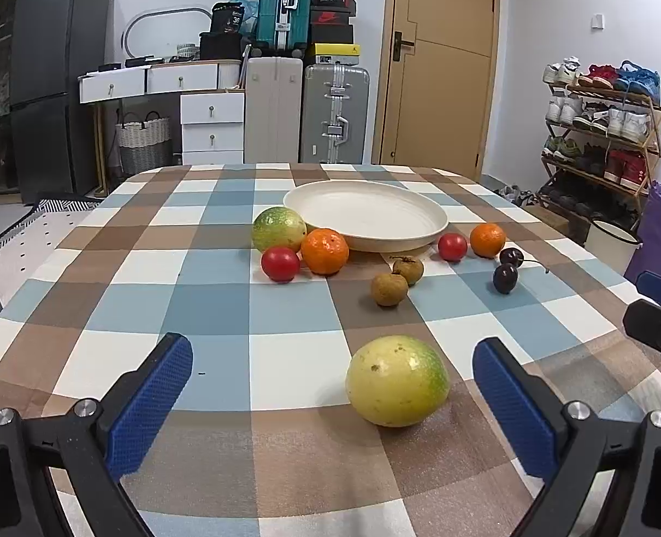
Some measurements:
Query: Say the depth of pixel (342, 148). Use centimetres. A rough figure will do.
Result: 172 centimetres
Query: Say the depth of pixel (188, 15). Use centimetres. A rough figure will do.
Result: 154 centimetres
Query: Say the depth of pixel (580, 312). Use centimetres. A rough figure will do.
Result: 26 centimetres
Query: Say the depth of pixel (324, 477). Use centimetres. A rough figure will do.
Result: 14 centimetres
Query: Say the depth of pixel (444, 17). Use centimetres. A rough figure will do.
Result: 180 centimetres
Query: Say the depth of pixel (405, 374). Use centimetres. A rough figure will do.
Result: 15 centimetres
